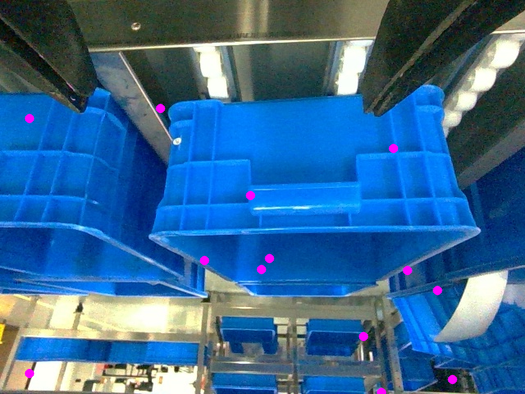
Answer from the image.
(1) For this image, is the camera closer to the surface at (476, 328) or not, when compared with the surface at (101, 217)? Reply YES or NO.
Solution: NO
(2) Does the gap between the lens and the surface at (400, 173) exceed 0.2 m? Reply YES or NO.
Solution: YES
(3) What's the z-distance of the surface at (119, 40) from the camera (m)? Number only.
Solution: 0.295
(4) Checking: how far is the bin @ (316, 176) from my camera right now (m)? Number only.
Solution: 0.326
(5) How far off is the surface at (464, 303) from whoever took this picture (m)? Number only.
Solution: 0.601
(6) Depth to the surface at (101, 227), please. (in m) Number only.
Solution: 0.337
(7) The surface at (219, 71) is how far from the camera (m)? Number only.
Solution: 0.345
